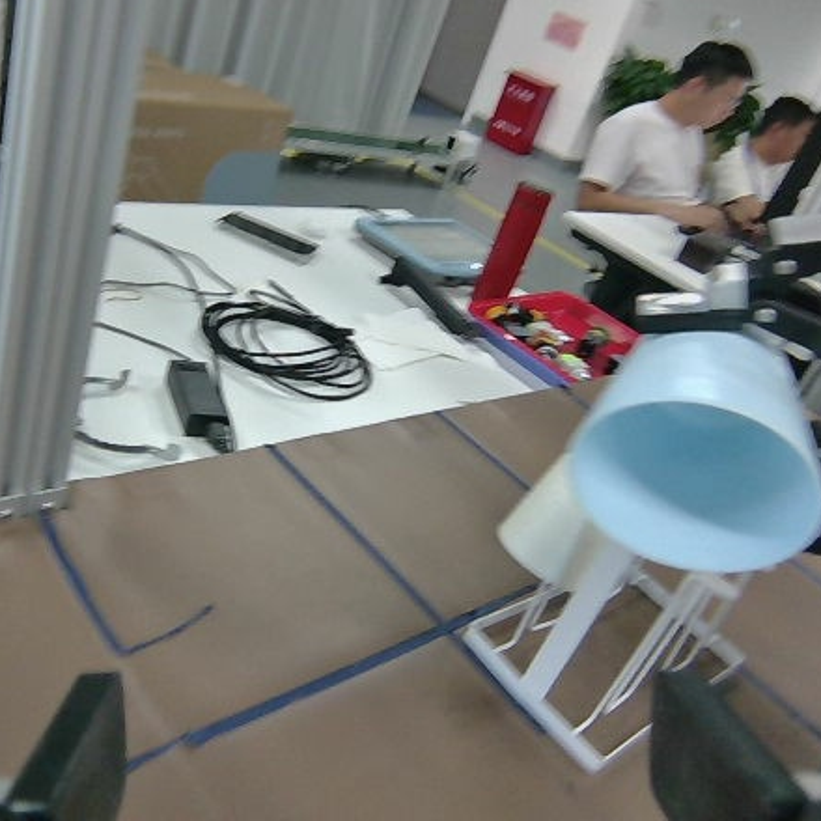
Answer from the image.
Is the cup near 698,456 to the gripper's left or to its right?
=> right
How far forward of the tool tip is the cup near 698,456, along the tool axis (millimeters)? Roughly is fine.
=> 219 millimeters
